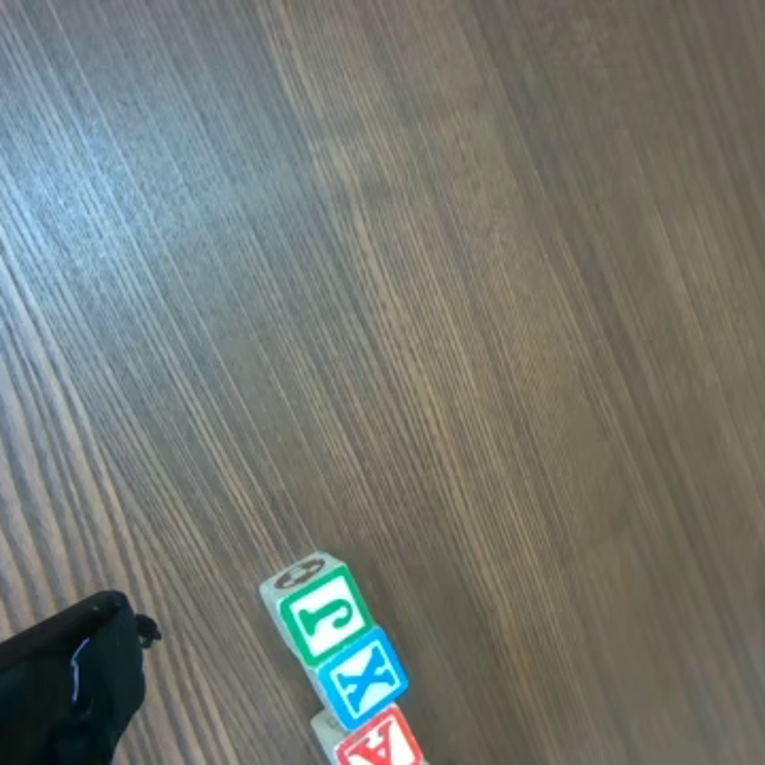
Any idea how wide the green-faced cube at (313,598) is? Tell me briefly.

The physical width of the green-faced cube at (313,598) comes out to 32mm.

